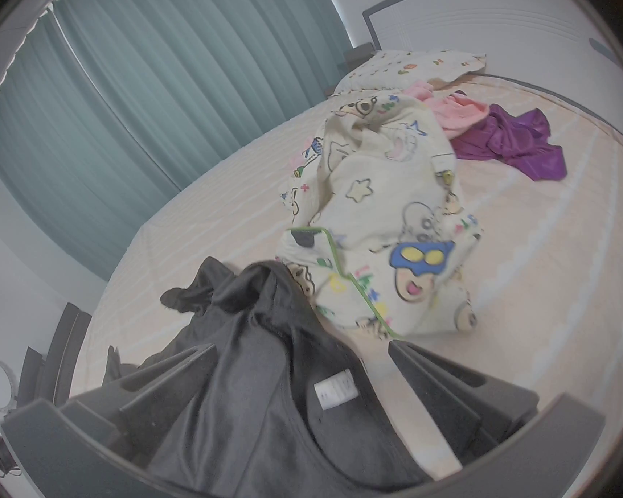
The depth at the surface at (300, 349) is 14.0 centimetres.
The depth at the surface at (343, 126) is 15.9 centimetres.
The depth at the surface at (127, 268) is 58.6 centimetres.
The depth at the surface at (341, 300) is 13.8 centimetres.
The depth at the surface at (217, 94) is 95.5 centimetres.
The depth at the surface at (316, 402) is 12.1 centimetres.
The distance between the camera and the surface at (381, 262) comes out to 12.2 centimetres.
